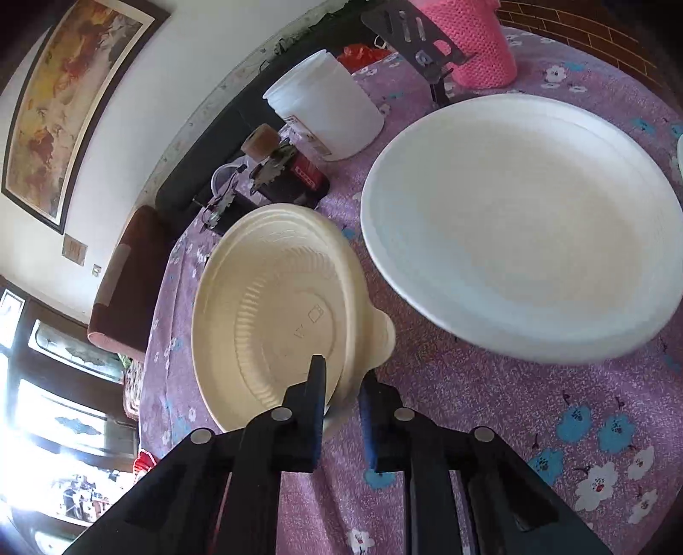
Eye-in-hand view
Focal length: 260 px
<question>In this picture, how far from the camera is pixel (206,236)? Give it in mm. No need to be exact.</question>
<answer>434 mm</answer>
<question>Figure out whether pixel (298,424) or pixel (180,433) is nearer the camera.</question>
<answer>pixel (298,424)</answer>
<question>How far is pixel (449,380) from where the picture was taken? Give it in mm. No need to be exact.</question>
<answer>118 mm</answer>
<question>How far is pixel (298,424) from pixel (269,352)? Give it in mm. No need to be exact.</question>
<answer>95 mm</answer>
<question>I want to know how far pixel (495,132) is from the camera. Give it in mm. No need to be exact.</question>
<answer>108 mm</answer>
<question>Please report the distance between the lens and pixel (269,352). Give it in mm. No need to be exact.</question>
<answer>165 mm</answer>
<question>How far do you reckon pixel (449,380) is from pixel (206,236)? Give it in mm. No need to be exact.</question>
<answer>460 mm</answer>
